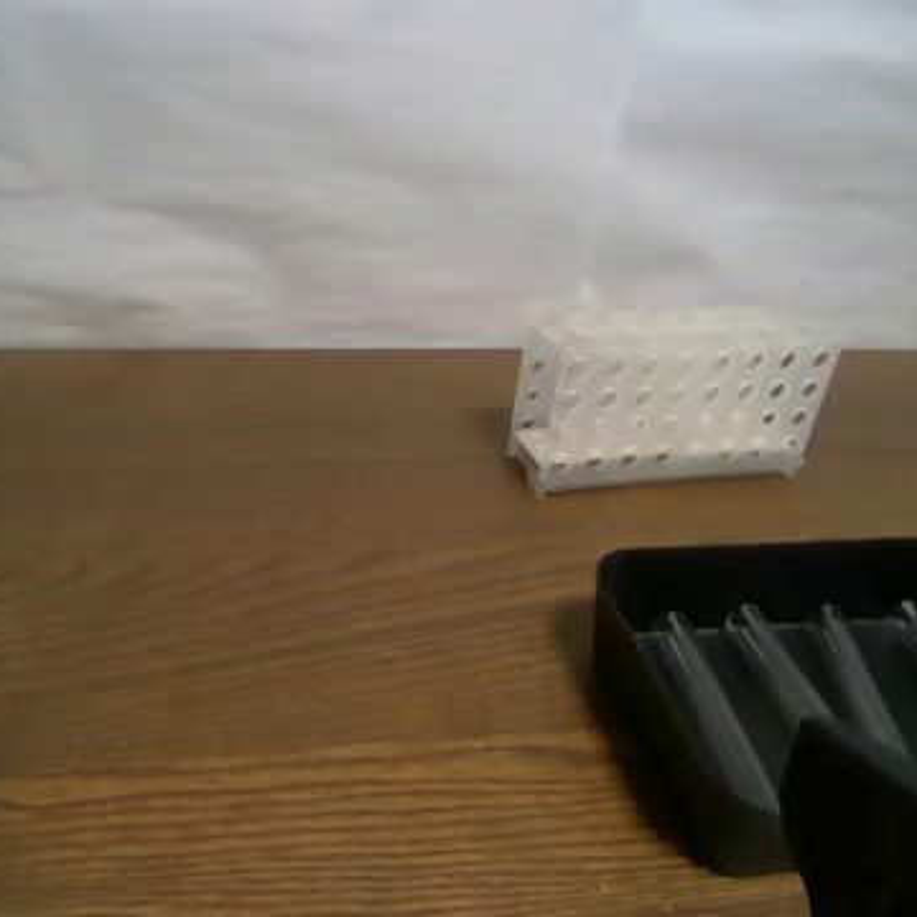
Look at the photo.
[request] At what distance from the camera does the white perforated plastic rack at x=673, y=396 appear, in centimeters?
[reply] 47.4 cm.
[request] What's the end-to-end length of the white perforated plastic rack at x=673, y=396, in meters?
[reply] 0.190 m.
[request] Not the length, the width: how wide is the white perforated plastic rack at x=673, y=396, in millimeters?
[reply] 99 mm.
